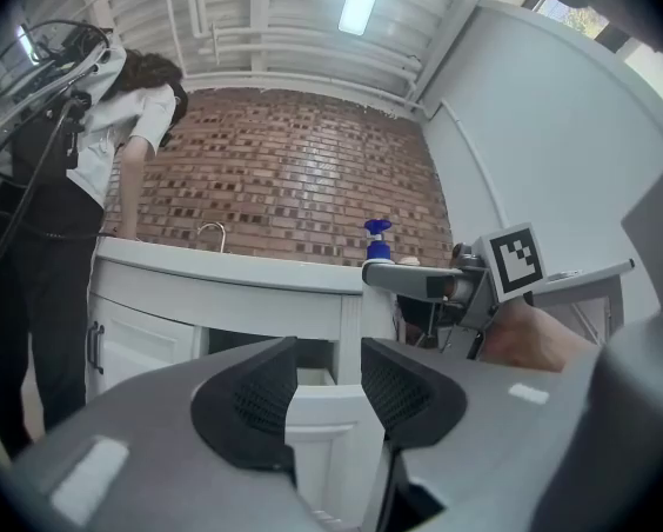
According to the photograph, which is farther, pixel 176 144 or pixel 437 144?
pixel 437 144

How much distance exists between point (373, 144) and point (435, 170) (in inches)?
23.08

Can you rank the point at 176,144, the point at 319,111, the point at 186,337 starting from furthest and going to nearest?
the point at 319,111
the point at 176,144
the point at 186,337

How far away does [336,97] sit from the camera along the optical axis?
122.8 centimetres

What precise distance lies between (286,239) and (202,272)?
581mm

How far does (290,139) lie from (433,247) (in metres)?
1.164

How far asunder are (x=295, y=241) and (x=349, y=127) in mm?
1035

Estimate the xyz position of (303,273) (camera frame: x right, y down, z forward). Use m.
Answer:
(-0.052, 0.015, 0.329)

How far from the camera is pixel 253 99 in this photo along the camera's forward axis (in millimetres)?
1028

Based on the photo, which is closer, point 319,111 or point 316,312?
point 316,312

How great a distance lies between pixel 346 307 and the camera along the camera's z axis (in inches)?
13.93

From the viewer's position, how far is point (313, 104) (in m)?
1.135

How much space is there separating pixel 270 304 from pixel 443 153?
1.686m

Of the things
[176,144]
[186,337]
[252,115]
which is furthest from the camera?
[252,115]

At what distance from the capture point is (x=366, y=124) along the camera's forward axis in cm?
120.1

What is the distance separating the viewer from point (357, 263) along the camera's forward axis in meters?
0.903

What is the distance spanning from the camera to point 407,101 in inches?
52.56

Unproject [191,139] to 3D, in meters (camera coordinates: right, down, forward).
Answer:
(-0.951, -0.854, 0.840)

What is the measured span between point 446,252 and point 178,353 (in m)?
1.360

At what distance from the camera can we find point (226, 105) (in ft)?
3.154

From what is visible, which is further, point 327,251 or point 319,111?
point 319,111

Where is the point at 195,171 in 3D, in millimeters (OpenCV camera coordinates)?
(-803, -557, 809)

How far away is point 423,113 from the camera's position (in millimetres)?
1363
